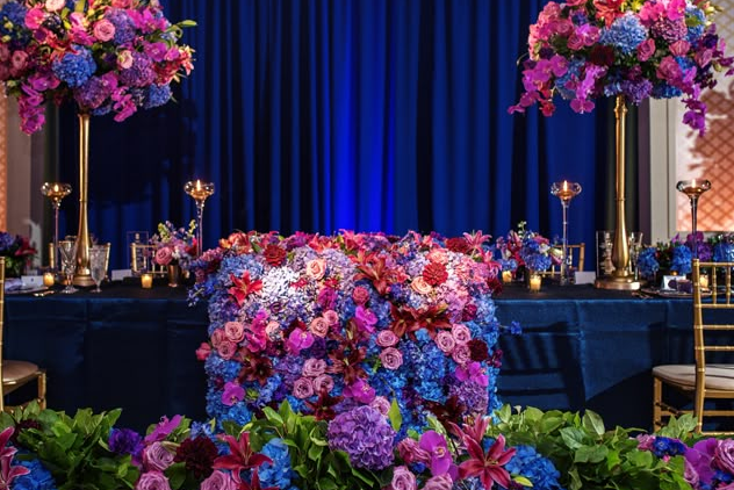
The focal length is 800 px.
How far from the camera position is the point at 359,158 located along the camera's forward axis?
5748 mm

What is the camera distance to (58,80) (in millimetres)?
3142

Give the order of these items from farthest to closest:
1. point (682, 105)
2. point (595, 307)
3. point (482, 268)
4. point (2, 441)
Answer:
point (682, 105) > point (595, 307) > point (482, 268) > point (2, 441)

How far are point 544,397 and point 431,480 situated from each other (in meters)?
2.10

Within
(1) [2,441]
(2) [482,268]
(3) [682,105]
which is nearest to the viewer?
(1) [2,441]

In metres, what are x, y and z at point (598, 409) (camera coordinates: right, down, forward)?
(0.84, 0.60, 2.95)

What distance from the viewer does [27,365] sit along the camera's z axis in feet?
9.59

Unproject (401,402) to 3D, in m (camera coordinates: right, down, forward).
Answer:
(0.09, 0.43, 2.20)

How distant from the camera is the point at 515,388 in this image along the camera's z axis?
9.57ft

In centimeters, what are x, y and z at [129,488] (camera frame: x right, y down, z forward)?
(-29, 30, 98)

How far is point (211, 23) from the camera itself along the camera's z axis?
221 inches

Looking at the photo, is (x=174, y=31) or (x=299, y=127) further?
(x=299, y=127)

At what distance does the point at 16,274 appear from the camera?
3.35 m

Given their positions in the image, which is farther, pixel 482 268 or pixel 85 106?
pixel 85 106

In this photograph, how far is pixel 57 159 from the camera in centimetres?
564

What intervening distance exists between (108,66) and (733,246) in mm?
2568

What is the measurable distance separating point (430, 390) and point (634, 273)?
1626 mm

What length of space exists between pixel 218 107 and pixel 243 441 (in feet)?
15.9

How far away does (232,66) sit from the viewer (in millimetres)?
5639

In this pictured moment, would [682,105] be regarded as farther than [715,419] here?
Yes

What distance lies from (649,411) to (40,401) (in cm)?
222

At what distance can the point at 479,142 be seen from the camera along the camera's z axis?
562cm

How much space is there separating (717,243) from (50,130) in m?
4.40
